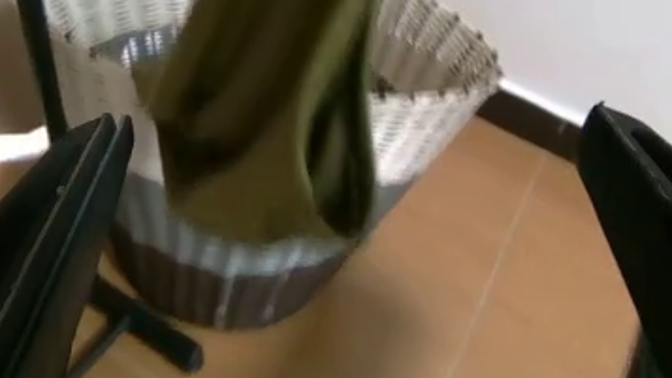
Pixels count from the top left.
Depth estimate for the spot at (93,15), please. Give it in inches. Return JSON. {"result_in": 24.2}
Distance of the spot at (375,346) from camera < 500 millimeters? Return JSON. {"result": false}
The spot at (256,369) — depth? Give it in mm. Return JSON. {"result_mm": 821}
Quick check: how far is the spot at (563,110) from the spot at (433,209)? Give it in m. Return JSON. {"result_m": 0.349}
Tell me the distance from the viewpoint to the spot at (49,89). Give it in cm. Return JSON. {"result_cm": 46.8}
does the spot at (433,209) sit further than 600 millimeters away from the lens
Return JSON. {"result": true}
